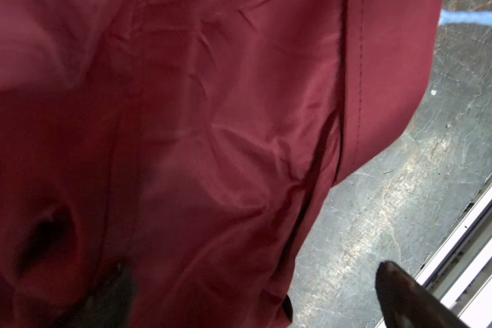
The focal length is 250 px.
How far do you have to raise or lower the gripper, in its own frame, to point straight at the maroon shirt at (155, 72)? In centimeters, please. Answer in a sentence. The gripper should go 6.1 centimeters up.
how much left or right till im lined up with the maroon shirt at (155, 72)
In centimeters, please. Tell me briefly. From here, 4.4 centimeters to the left.
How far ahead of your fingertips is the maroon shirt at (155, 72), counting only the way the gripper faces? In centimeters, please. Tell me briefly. Close to 4.8 centimeters.
